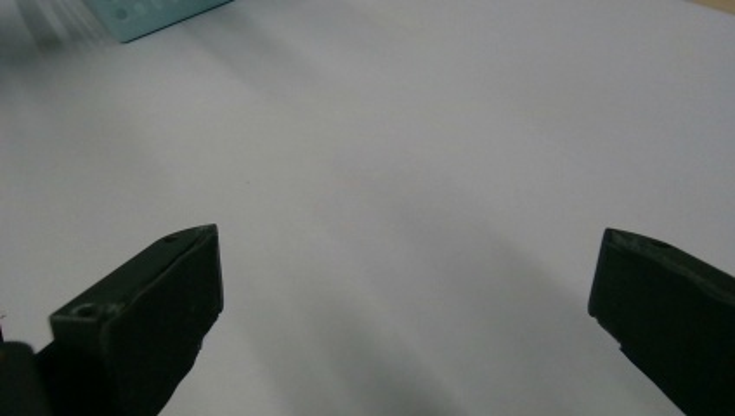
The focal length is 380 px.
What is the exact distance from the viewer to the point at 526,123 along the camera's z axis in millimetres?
230

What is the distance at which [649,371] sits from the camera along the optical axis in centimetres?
7.2

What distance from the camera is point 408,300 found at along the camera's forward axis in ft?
0.55

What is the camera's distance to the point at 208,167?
227 mm

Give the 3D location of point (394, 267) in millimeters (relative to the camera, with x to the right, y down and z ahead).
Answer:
(13, 28, 178)

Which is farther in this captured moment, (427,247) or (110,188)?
(110,188)

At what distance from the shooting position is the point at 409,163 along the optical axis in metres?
0.22

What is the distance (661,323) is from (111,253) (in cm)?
22.5

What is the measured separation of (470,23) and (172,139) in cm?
24.4

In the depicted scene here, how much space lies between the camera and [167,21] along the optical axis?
331 millimetres

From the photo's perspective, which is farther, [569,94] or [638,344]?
[569,94]

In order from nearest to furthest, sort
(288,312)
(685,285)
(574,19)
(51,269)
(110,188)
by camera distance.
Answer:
(685,285)
(288,312)
(51,269)
(110,188)
(574,19)

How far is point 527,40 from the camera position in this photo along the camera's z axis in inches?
11.22

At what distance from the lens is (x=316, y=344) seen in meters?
0.16

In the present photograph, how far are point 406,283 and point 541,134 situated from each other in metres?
0.13

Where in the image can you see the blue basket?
[158,16]

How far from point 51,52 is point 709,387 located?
0.46 m

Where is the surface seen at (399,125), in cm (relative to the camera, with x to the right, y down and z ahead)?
(2.0, -5.2, 23.7)
